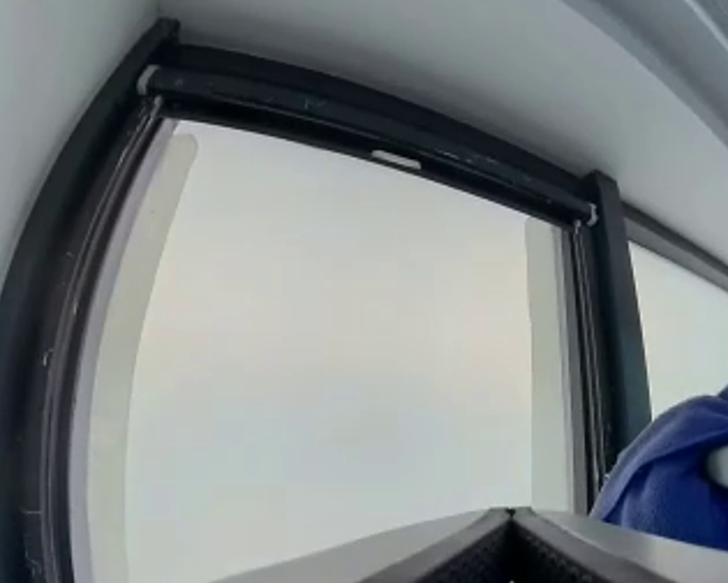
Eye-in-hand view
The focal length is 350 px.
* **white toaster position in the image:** Can't see any white toaster
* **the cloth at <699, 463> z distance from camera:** 4.0 inches
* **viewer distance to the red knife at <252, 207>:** Red knife not found
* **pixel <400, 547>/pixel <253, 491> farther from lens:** Pixel <253, 491>
